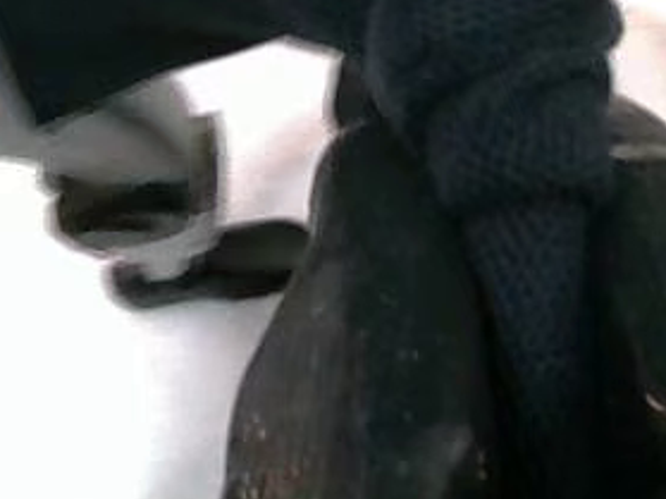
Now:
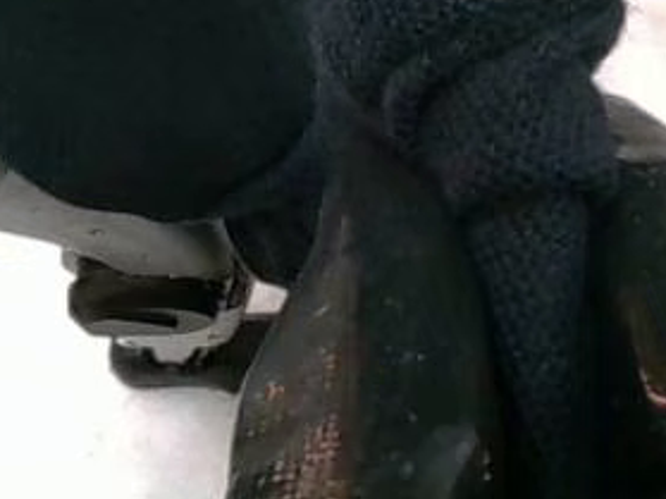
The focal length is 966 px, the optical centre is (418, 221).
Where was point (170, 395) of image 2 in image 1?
[169, 312]
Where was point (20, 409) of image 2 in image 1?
[29, 345]
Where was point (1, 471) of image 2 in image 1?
[21, 405]
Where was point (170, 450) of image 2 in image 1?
[176, 364]
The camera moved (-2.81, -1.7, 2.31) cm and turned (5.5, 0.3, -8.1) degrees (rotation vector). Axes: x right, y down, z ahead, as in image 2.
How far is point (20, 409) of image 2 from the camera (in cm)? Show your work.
Same point in image 1: (29, 345)
Lens distortion: small
With the camera's turn undone = (29, 345) rotated by (-5.5, -0.3, 8.1) degrees = (-3, 383)
Parallax in y = 383 - 409 = -26 px
Pixels from centre = 383 - 221 = 162 px
Depth = (focal length * move down - pixels from centre * move ahead) / parallax = (966 * (-1.7) - 162 * 2.31) / (-26) = (-1642.2 - 374.22) / (-26) = -2016.42 / (-26) = 77.6 cm
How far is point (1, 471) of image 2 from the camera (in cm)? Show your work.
Same point in image 1: (21, 405)
Lens distortion: small
With the camera's turn undone = (21, 405) rotated by (-5.5, -0.3, 8.1) degrees = (-22, 443)
Parallax in y = 443 - 471 = -28 px
Pixels from centre = 443 - 221 = 222 px
Depth = (focal length * move down - pixels from centre * move ahead) / parallax = (966 * (-1.7) - 222 * 2.31) / (-28) = (-1642.2 - 512.82) / (-28) = -2155.02 / (-28) = 77.0 cm
